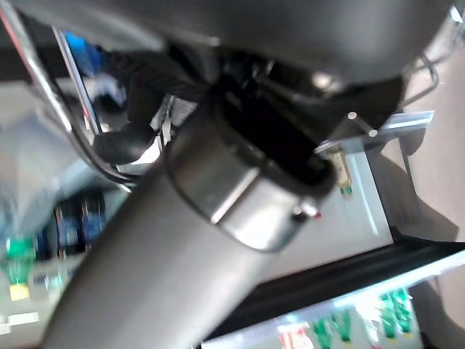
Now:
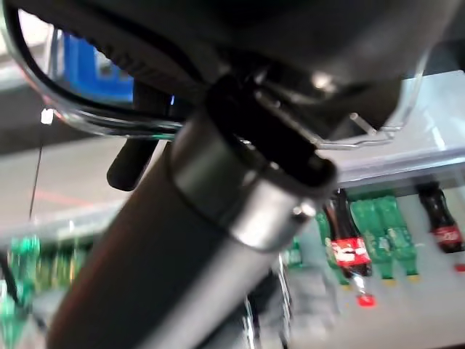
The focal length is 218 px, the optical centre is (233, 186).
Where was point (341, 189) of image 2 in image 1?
hidden
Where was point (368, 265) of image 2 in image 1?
hidden
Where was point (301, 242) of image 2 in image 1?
hidden
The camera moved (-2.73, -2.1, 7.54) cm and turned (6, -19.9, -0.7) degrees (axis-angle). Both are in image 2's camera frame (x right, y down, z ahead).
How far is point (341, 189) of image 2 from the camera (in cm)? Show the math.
In image 1: hidden, so can't triangulate
Depth ≈ 46.8 cm
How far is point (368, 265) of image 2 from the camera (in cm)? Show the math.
In image 1: hidden, so can't triangulate
Depth ≈ 42.7 cm
